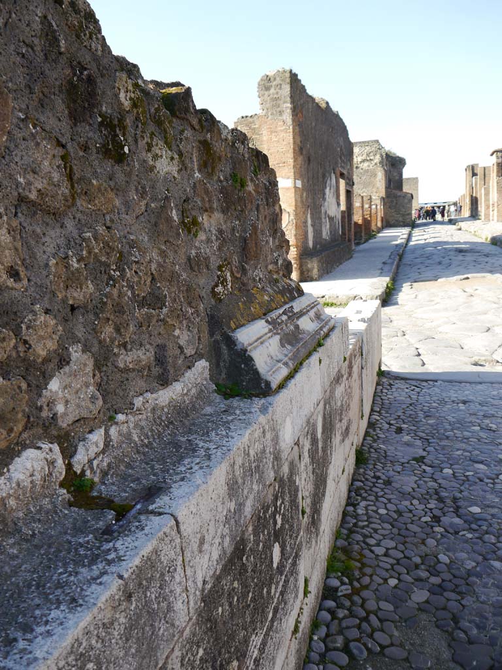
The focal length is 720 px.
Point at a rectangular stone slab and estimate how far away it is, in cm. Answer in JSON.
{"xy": [277, 344], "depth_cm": 278.2}
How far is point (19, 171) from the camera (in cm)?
234.2
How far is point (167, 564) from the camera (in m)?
2.341
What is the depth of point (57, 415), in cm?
237.3
